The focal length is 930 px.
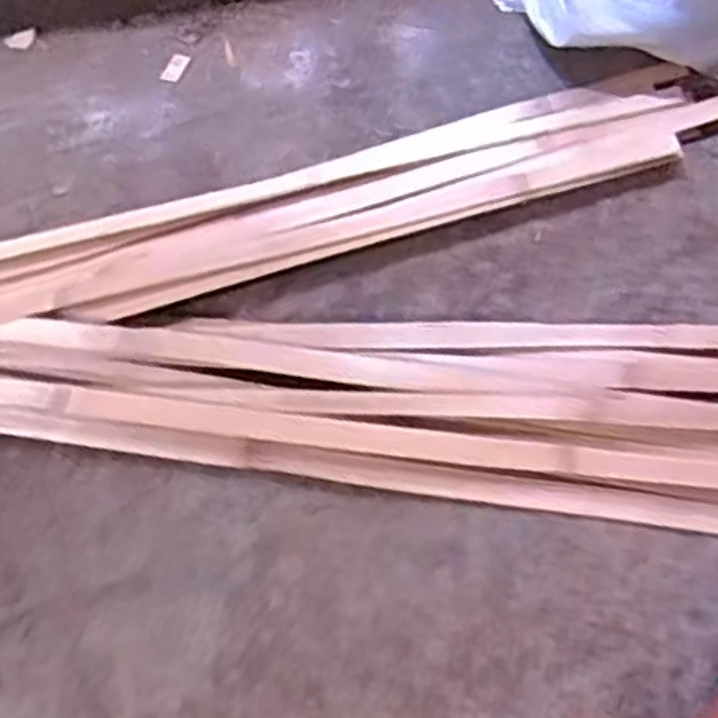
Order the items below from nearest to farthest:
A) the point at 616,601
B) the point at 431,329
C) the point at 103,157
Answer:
the point at 616,601, the point at 431,329, the point at 103,157

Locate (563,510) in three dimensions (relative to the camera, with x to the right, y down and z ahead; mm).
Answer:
(153, 109, 705)

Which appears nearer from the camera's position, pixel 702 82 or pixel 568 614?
pixel 568 614

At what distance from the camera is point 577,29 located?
0.775m

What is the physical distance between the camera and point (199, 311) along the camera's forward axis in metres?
0.829

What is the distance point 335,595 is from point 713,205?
44.1 cm

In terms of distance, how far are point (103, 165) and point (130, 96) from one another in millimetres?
79

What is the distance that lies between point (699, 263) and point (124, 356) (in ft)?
1.572

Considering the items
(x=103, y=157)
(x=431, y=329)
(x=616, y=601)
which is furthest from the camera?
(x=103, y=157)

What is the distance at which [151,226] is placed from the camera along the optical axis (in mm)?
847

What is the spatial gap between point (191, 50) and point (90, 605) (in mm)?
521

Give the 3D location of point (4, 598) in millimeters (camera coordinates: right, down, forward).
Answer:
(-250, 164, 788)

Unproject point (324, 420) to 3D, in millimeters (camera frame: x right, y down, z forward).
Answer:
(-22, 42, 745)

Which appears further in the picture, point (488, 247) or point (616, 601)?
point (488, 247)

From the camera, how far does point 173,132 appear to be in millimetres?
930

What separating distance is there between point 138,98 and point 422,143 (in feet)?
0.993

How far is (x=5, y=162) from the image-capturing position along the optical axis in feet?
3.133

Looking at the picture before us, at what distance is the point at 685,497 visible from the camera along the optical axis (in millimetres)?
683

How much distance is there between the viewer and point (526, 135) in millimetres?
821

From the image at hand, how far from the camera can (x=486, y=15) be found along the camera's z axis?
3.004 feet

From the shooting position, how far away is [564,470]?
0.701 meters

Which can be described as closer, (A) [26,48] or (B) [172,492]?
(B) [172,492]

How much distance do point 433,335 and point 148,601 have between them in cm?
28.1
